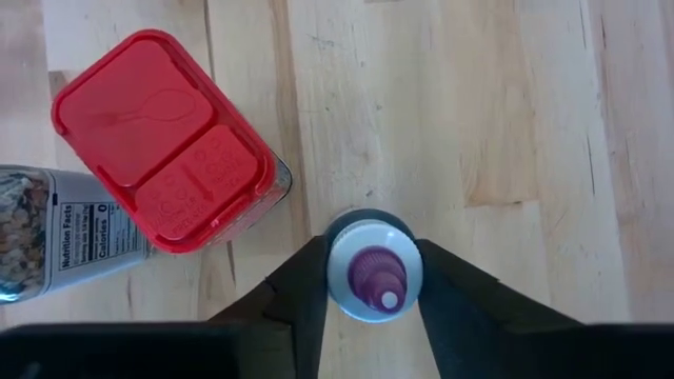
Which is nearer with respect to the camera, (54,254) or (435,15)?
(54,254)

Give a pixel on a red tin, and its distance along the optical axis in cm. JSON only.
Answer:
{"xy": [159, 138], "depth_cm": 10.5}

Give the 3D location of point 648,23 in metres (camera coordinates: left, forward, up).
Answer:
(-0.185, 0.203, 0.102)

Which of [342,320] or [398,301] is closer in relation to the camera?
[398,301]

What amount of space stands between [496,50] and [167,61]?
6.96 inches

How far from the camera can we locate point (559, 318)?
60 mm

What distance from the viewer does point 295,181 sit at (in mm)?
188

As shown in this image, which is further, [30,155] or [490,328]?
[30,155]

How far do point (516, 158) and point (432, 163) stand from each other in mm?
50

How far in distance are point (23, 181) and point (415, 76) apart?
0.178 meters

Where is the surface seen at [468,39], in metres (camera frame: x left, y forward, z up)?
(-0.074, 0.197, 0.089)

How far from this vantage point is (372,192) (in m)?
0.190

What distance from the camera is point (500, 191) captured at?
0.638ft

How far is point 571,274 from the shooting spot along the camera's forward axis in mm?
195

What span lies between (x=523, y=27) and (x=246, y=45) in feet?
0.529

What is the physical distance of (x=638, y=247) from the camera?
0.198 metres

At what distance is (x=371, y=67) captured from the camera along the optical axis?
0.633 ft

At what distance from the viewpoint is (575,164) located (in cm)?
19.8
